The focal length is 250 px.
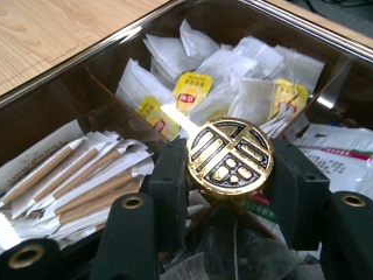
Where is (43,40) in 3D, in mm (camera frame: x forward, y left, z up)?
(288, 156, 110)

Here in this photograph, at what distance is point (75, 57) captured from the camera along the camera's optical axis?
0.170 m

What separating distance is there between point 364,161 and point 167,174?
0.116 m

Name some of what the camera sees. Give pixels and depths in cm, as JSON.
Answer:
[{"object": "round gold medallion-shaped knob", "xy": [230, 157], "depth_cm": 8.6}]

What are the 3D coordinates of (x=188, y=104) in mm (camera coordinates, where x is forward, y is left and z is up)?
(167, -2, 23)

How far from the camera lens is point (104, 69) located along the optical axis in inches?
7.07

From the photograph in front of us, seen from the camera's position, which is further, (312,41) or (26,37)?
(26,37)

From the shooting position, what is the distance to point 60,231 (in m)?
0.127

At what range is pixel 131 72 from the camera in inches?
7.09

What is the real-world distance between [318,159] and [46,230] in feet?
0.507

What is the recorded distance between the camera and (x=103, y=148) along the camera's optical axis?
0.165m

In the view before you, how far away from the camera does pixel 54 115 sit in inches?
6.78

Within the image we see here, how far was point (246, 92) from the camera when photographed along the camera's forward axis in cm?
15.4

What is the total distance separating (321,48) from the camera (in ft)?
0.552

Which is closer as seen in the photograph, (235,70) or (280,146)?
(280,146)

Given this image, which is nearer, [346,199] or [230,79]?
[346,199]

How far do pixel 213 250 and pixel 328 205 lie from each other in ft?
0.193

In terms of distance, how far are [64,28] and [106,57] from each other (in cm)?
16.1
